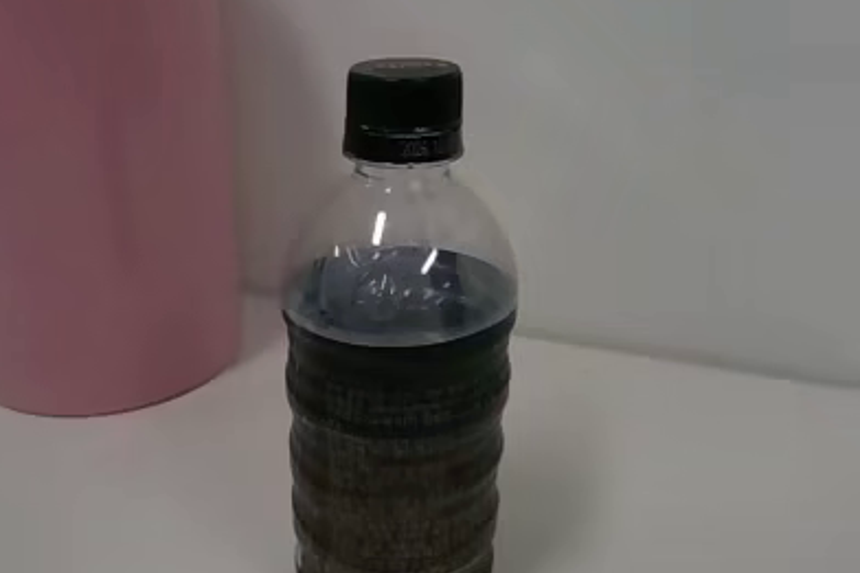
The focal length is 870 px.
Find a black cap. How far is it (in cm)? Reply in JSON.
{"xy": [387, 108], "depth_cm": 21.6}
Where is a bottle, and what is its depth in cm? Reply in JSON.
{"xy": [400, 315], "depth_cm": 22.7}
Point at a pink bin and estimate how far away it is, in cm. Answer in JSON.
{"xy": [60, 119], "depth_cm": 34.9}
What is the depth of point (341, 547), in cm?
27.1
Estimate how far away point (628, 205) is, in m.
0.428
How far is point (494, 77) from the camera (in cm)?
42.3
